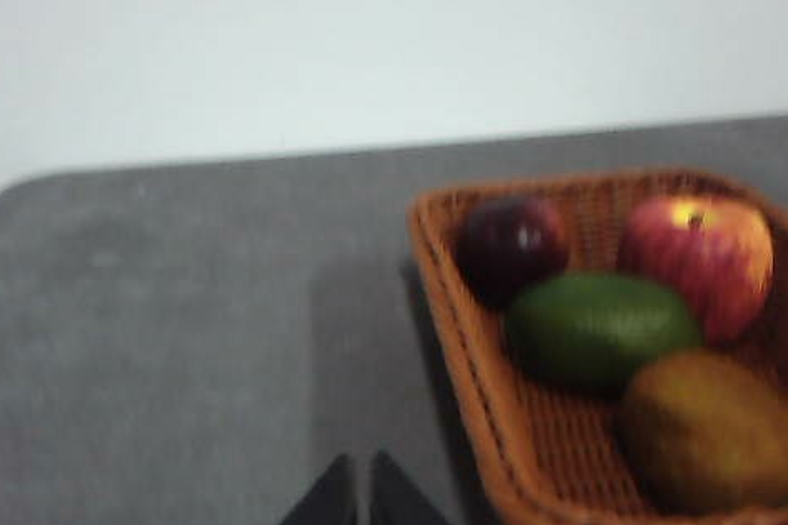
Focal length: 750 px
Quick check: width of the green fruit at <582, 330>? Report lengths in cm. That'd be about 5.3 cm.
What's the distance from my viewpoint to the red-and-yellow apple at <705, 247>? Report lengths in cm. About 34.4 cm.
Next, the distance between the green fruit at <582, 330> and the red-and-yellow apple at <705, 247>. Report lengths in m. My estimate is 0.074 m.
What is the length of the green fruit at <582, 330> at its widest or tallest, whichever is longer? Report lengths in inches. It's about 3.3 in long.
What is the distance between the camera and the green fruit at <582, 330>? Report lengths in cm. That's 32.4 cm.
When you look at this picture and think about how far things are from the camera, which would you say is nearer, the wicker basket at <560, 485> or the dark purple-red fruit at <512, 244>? The wicker basket is in front.
